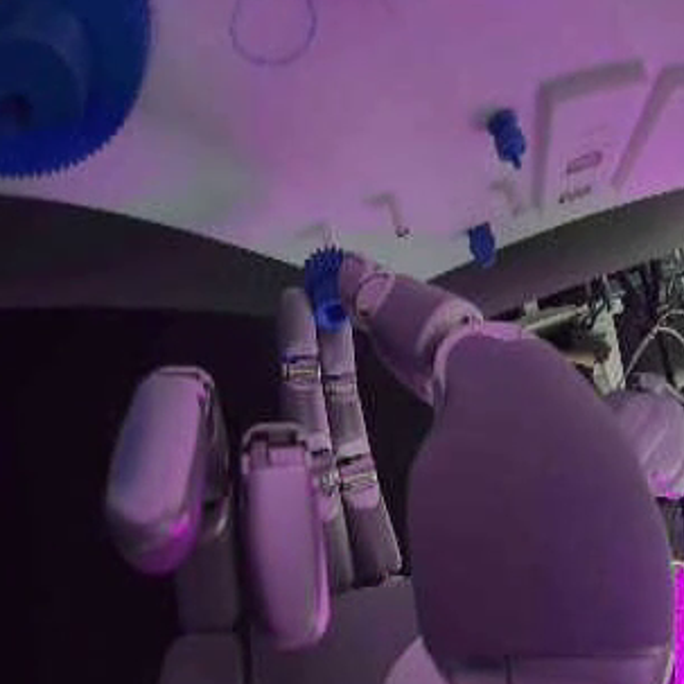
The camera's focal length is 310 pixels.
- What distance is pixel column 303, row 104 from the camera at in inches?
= 4.0
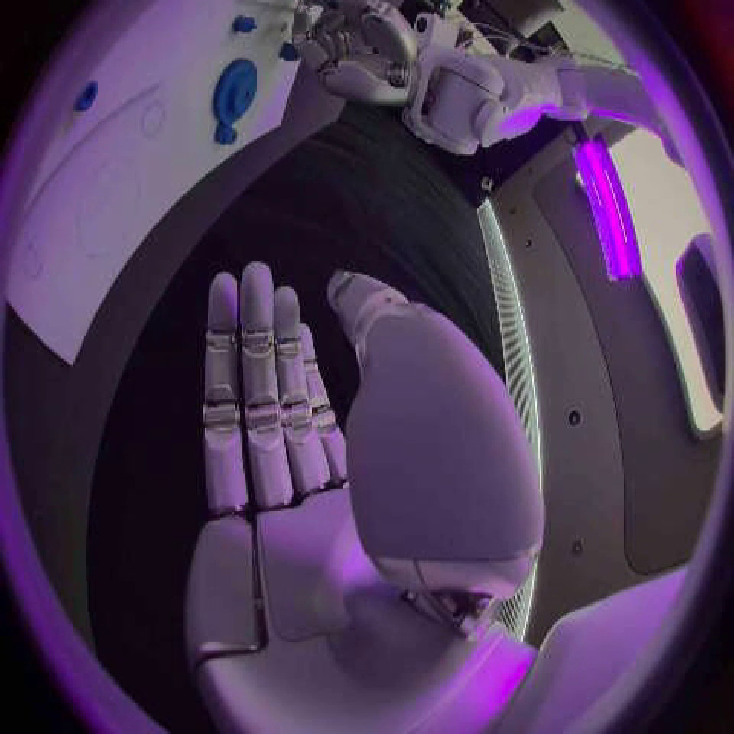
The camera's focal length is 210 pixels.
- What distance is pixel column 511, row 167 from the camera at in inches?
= 65.4
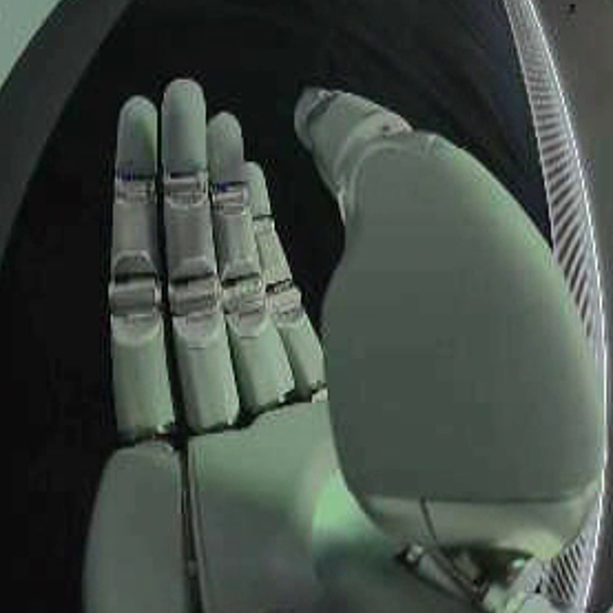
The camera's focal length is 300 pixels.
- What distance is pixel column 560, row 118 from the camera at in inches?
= 38.3
